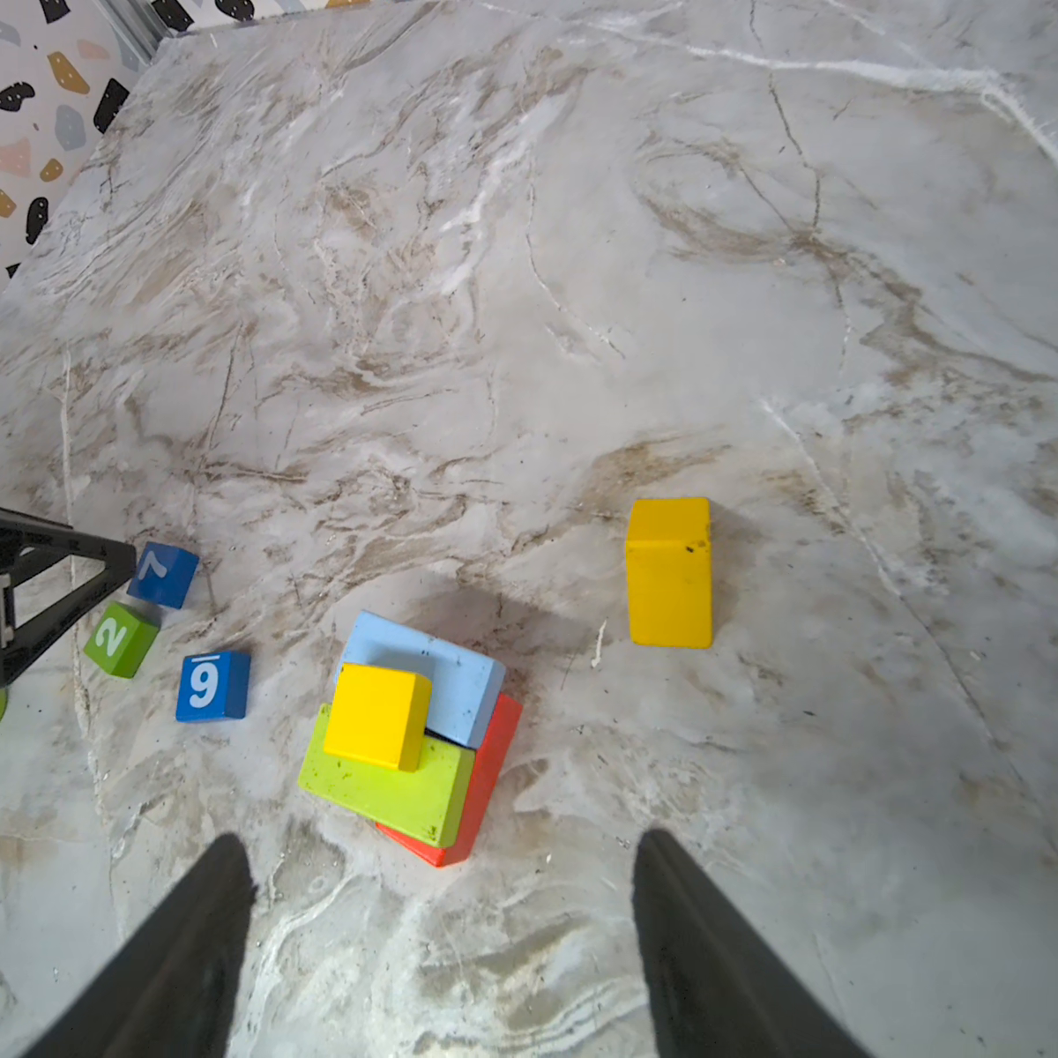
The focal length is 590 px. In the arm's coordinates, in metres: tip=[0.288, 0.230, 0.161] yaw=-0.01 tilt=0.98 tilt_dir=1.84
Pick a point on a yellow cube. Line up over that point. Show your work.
Yellow cube: at (669, 553)
Going straight down, the gripper lands at: (592, 848)
Gap right in the image ~ 0.044 m
Gap up in the image ~ 0.089 m
Image right, in the arm's axes = (cos(yaw), sin(yaw)) = (cos(-0.01), sin(-0.01)) = (1.000, -0.010)
Image up, in the arm's axes = (-sin(yaw), cos(yaw)) = (0.010, 1.000)
Move = gap right * image right + gap up * image up = 0.044 * (1.000, -0.010) + 0.089 * (0.010, 1.000) = (0.045, 0.089) m
Goal = tip + move = (0.288, 0.230) + (0.045, 0.089) = (0.333, 0.319) m
Distance to move = sqrt(0.045**2 + 0.089**2) = 0.100 m
Lined up before moving (within 0.02 m)? 0.100 >= 0.02, so no
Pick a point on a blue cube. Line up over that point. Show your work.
Blue cube: at (217, 674)
Going straight down, the gripper lands at: (592, 848)
Gap right in the image ~ -0.168 m
Gap up in the image ~ 0.072 m
Image right, in the arm's axes = (cos(yaw), sin(yaw)) = (cos(-0.01), sin(-0.01)) = (1.000, -0.010)
Image up, in the arm's axes = (-sin(yaw), cos(yaw)) = (0.010, 1.000)
Move = gap right * image right + gap up * image up = -0.168 * (1.000, -0.010) + 0.072 * (0.010, 1.000) = (-0.167, 0.074) m
Goal = tip + move = (0.288, 0.230) + (-0.167, 0.074) = (0.121, 0.304) m
Distance to move = sqrt((-0.167)**2 + 0.074**2) = 0.183 m
Lined up before moving (within 0.02 m)? 0.183 >= 0.02, so no
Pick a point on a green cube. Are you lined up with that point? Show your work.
Green cube: at (122, 637)
Going straight down, the gripper lands at: (592, 848)
Gap right in the image ~ -0.235 m
Gap up in the image ~ 0.098 m
Image right, in the arm's axes = (cos(yaw), sin(yaw)) = (cos(-0.01), sin(-0.01)) = (1.000, -0.010)
Image up, in the arm's axes = (-sin(yaw), cos(yaw)) = (0.010, 1.000)
Move = gap right * image right + gap up * image up = -0.235 * (1.000, -0.010) + 0.098 * (0.010, 1.000) = (-0.234, 0.100) m
Goal = tip + move = (0.288, 0.230) + (-0.234, 0.100) = (0.054, 0.330) m
Distance to move = sqrt((-0.234)**2 + 0.100**2) = 0.254 m
Lined up (within 0.02 m)? 0.254 >= 0.02, so no
